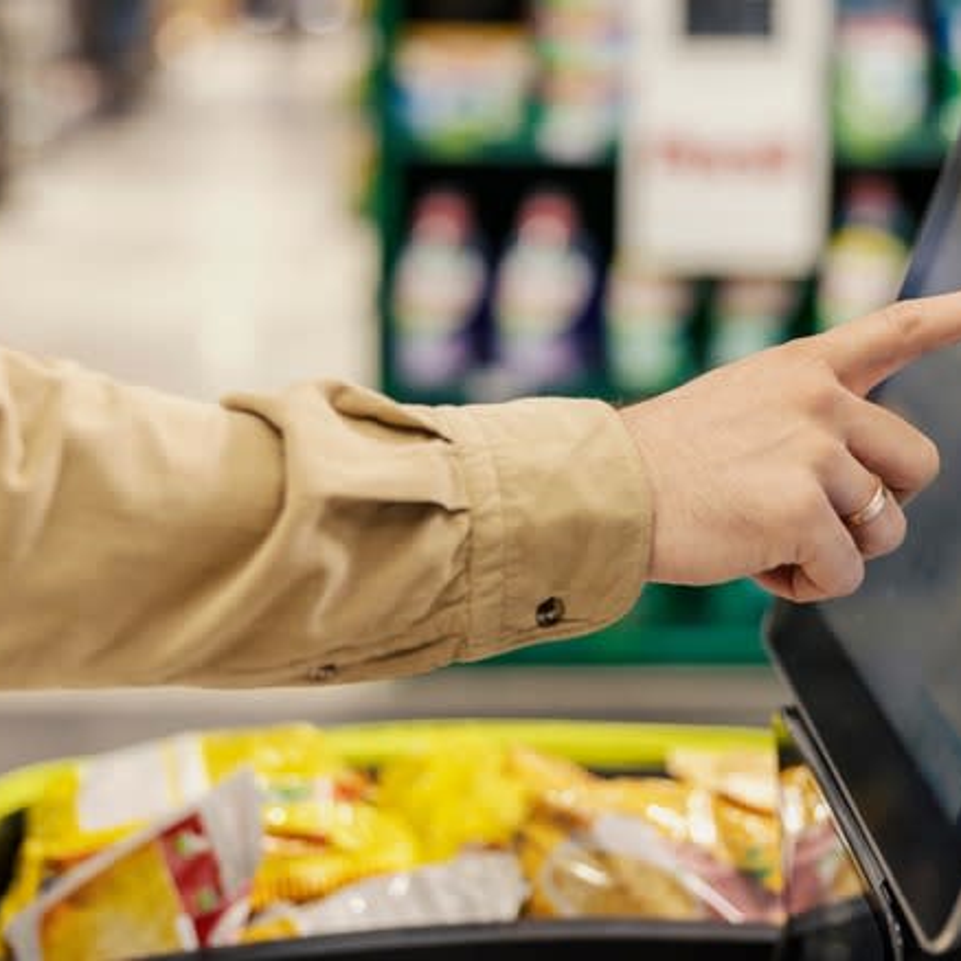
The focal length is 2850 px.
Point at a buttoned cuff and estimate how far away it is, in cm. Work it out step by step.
Position in the image: (549, 518)
Edges: (543, 400), (554, 639)
Span in the image = √((554 - 543)² + (639 - 400)²) = 239 px
True span ≈ 10.1 cm
Distance = focal length · true span / span in the image = 2850 · 10.1 / 239 = 120.4 cm
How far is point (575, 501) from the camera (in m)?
1.199
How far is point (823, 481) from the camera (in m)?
1.215
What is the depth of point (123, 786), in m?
1.688
